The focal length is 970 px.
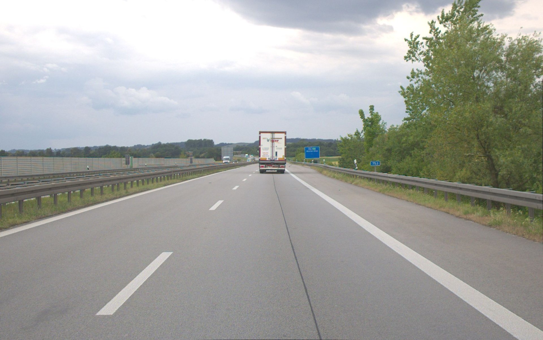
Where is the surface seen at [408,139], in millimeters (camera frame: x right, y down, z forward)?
(8628, -1684, 60168)

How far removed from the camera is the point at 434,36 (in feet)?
159

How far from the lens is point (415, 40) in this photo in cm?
4945

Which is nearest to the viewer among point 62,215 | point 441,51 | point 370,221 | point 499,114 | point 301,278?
point 301,278

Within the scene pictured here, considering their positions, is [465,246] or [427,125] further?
[427,125]

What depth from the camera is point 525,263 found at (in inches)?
534

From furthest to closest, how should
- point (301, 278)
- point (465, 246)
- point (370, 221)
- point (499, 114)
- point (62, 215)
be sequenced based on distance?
1. point (499, 114)
2. point (62, 215)
3. point (370, 221)
4. point (465, 246)
5. point (301, 278)

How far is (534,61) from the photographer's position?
37543mm

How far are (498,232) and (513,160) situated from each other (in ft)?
58.3

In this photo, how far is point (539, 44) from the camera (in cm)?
3779

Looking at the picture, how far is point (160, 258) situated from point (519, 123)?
25.4m

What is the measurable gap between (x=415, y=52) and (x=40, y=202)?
26760 millimetres

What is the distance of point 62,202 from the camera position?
95.7ft

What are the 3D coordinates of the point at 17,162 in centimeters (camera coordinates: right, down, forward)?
(-2033, -30, 7806)

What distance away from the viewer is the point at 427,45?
49.8m

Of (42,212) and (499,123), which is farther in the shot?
(499,123)

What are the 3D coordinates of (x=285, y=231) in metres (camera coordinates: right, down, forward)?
(0.31, 1.27, 19.24)

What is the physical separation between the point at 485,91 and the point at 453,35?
36.5 feet

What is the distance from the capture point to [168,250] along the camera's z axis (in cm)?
1537

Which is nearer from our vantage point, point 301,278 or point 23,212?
point 301,278

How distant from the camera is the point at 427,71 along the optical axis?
47815 millimetres

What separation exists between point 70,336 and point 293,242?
9.04 metres

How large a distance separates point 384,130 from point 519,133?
37345 mm
